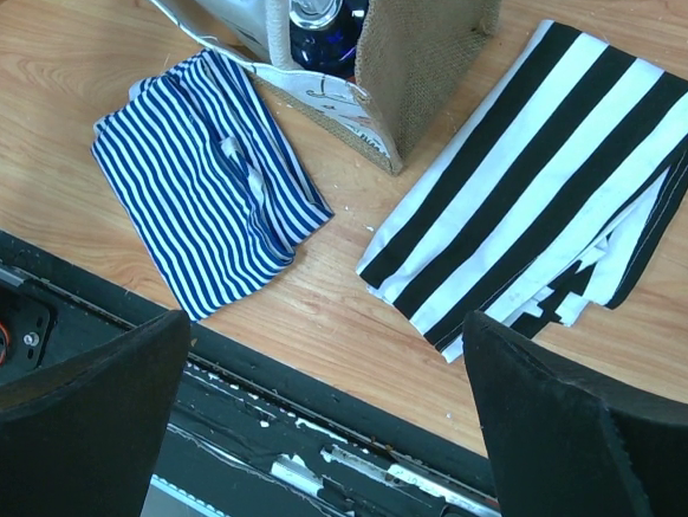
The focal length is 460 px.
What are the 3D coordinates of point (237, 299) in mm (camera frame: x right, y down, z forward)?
(-91, 35, 391)

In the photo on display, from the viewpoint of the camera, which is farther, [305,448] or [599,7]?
[305,448]

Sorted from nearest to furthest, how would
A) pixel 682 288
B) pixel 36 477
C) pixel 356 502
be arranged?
pixel 36 477 → pixel 682 288 → pixel 356 502

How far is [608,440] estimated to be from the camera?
0.069m

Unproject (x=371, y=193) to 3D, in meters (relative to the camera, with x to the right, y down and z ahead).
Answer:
(0.023, -0.053, 0.379)

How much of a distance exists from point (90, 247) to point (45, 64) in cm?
18.9

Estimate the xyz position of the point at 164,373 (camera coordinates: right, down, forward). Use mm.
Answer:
(-51, 33, 130)

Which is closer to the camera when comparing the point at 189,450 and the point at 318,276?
the point at 318,276

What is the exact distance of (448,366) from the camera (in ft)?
1.209

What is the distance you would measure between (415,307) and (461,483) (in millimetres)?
155

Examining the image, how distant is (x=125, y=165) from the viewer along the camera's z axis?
411mm

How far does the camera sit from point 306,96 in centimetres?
25.9

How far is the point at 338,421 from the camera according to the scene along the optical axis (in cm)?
40.9

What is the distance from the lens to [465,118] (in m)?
0.359

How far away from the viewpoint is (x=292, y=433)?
0.404 meters

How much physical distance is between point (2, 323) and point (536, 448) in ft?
1.776

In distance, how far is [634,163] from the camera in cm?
30.1

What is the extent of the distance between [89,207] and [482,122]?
37.2 centimetres

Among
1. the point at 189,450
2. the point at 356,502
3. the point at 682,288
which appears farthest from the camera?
the point at 189,450

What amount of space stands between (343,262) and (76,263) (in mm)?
274

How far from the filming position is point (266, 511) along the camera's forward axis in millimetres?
410

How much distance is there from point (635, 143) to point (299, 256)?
26.0 cm

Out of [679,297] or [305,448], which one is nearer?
[679,297]
